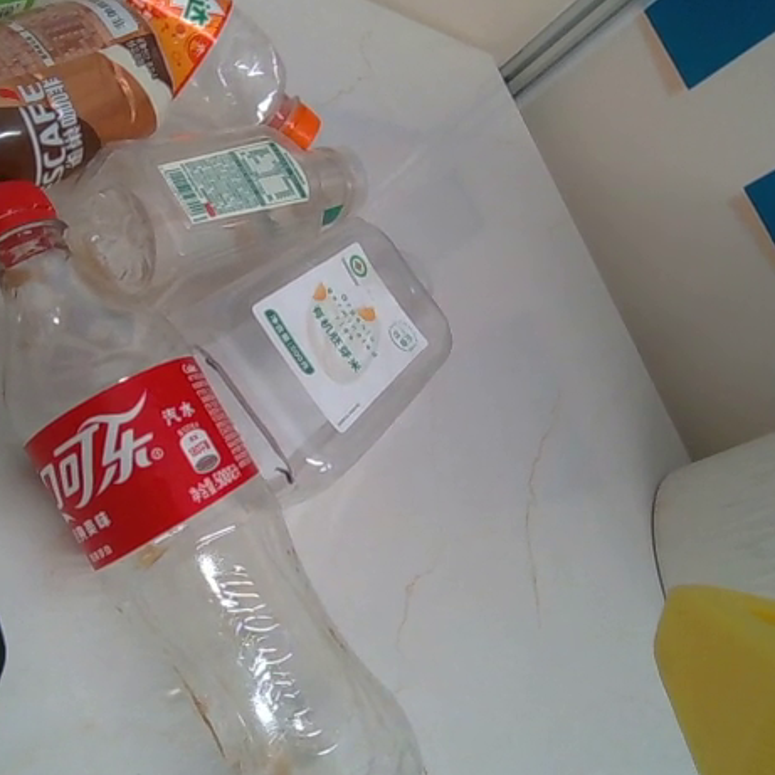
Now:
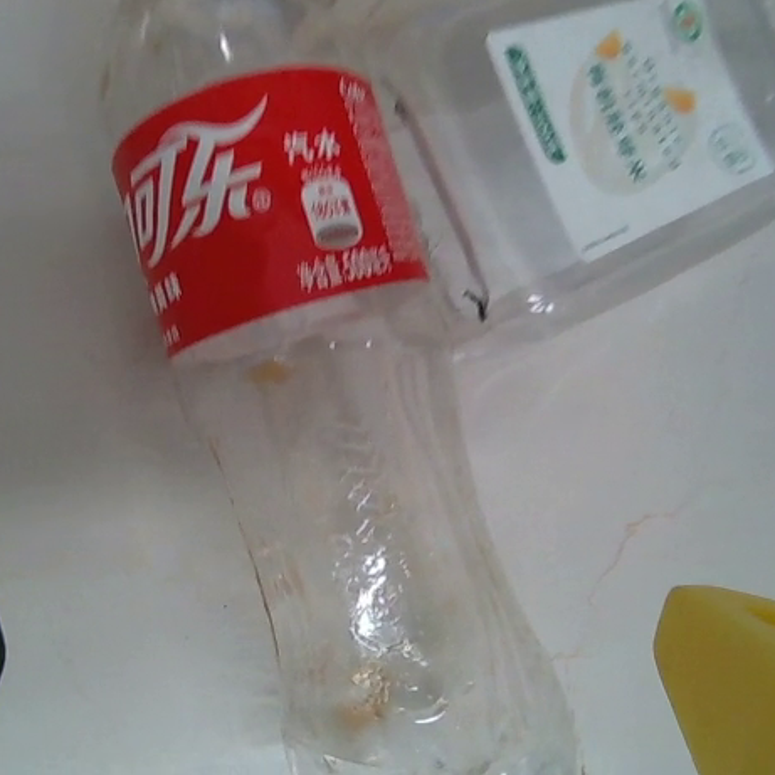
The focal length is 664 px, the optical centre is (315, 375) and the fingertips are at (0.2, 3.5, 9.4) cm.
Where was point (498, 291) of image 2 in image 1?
[296, 464]
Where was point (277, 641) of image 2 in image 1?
[219, 740]
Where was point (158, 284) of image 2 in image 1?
[88, 519]
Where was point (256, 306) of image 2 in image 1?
[168, 520]
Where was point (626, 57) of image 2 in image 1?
[331, 296]
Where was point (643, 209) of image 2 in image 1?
[364, 388]
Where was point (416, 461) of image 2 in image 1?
[280, 587]
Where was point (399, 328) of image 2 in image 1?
[252, 508]
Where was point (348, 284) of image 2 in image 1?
[220, 491]
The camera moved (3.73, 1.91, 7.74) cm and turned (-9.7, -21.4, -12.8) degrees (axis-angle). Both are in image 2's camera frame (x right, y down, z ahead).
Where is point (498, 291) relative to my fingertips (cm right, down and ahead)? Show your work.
Same point in image 1: (296, 464)
Lens distortion: small
Corrected for the turn = (296, 464) rotated by (9.7, 21.4, 12.8) degrees = (543, 375)
Disparity in y = 375 - 291 = 84 px
Pixels from centre = 375 - 375 = 0 px
Depth = (focal length * move down - pixels from centre * move ahead) / disparity = (664 * 1.91 - 0 * 7.74) / 84 = (1268.24 - 0) / 84 = 1268.24 / 84 = 15.1 cm
Right of the camera = (x - centre x) * depth / focal length = (498 - 315) * 15.1 / 664 = 4.2 cm
Down from the camera = (y - centre y) * depth / focal length = (291 - 375) * 15.1 / 664 = -1.9 cm
From the fingertips = (right, down, depth) - fingertips = (4.2, -1.9, 15.1) - (0.2, 3.5, 9.4) = (4.0, -5.4, 5.7) cm
Would the fingertips close on that exact spot? no
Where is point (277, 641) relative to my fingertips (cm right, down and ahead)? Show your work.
Same point in image 1: (219, 740)
Lens distortion: small
Corrected for the turn = (219, 740) rotated by (9.7, 21.4, 12.8) degrees = (405, 603)
Disparity in x = 405 - 277 = 128 px
Pixels from centre = 405 - 315 = 90 px
Depth = (focal length * move right - pixels from centre * move ahead) / disparity = (664 * 3.73 - 90 * 7.74) / 128 = (2476.72 - 696.6) / 128 = 1780.12 / 128 = 13.9 cm
Right of the camera = (x - centre x) * depth / focal length = (277 - 315) * 13.9 / 664 = -0.8 cm
Down from the camera = (y - centre y) * depth / focal length = (641 - 375) * 13.9 / 664 = 5.6 cm
From the fingertips = (right, down, depth) - fingertips = (-0.8, 5.6, 13.9) - (0.2, 3.5, 9.4) = (-1.0, 2.1, 4.5) cm
Would the fingertips close on that exact spot? no
